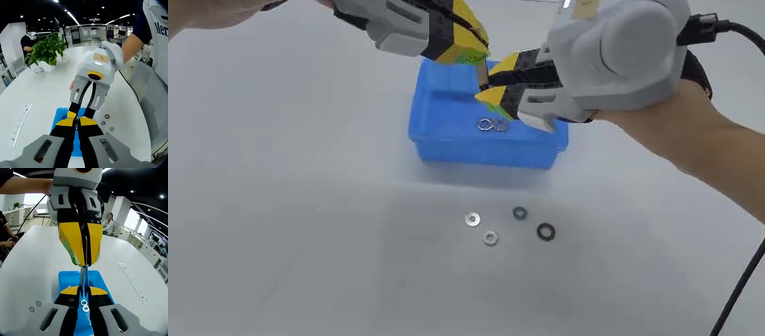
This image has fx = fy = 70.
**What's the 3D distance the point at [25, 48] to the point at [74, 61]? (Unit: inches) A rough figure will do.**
around 40 inches

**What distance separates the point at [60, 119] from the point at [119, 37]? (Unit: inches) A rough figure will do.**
around 224 inches

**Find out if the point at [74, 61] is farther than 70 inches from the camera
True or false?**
false

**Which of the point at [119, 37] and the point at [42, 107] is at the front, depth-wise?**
the point at [42, 107]

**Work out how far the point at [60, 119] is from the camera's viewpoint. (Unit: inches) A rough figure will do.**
around 10 inches

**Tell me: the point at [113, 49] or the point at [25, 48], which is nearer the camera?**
the point at [113, 49]

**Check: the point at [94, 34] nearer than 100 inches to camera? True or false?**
false

